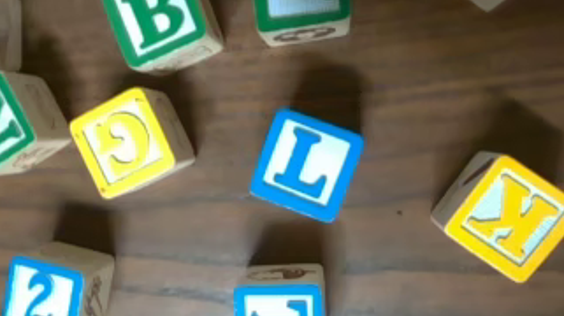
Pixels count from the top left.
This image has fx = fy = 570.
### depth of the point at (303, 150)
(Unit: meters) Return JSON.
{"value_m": 0.187}

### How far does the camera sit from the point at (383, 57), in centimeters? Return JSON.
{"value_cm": 21.4}

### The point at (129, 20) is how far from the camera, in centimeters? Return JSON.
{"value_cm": 19.1}

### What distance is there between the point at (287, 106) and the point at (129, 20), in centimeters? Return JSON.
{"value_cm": 6.5}

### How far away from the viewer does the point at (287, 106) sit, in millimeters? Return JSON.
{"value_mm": 218}

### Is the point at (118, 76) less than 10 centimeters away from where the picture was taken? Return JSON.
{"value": false}

